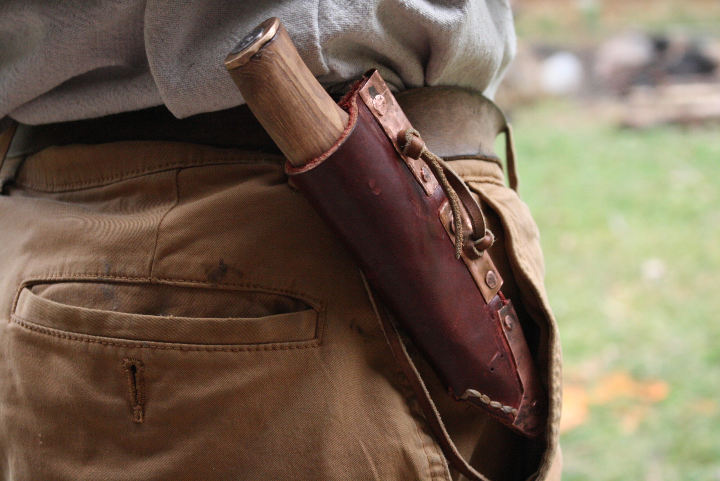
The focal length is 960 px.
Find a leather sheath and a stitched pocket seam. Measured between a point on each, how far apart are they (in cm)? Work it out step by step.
Leather sheath: pixel (421, 271), depth ≈ 42.5 cm
Stitched pocket seam: pixel (172, 346), depth ≈ 42.0 cm
Gap in the image plane ≈ 11.4 cm
Depth gap = 42.5 − 42.0 = 0.5 cm
Straight-line distance = √(gap in the image plane² + depth gap²) = √(11.4² + 0.5²) = 11.4 cm
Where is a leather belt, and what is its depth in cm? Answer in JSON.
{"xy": [150, 129], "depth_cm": 45.7}
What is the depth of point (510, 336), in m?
0.45
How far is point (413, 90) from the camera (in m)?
0.46
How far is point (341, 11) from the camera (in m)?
0.41
